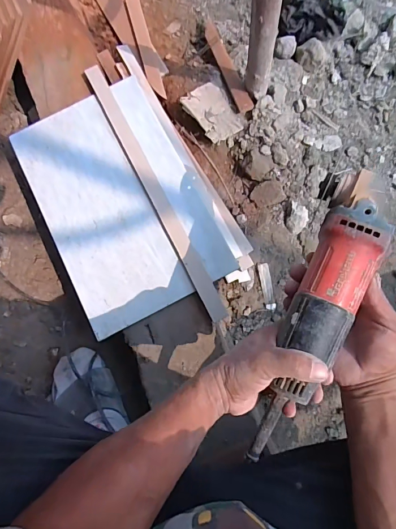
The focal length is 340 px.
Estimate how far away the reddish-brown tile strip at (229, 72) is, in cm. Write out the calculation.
Opposite edges: (205, 23), (248, 112)
True size ≈ 20.1 cm
Apparent size = √((248 − 205)² + (112 − 23)²) = 99 px
Distance = focal length × true size / apparent size = 340 × 20.1 / 99 = 69.0 cm
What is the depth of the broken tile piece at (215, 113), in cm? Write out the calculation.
Opposite edges: (195, 88), (229, 138)
True size ≈ 11.6 cm
Apparent size = √((229 − 195)² + (138 − 88)²) = 60 px
Distance = focal length × true size / apparent size = 340 × 11.6 / 60 = 65.7 cm
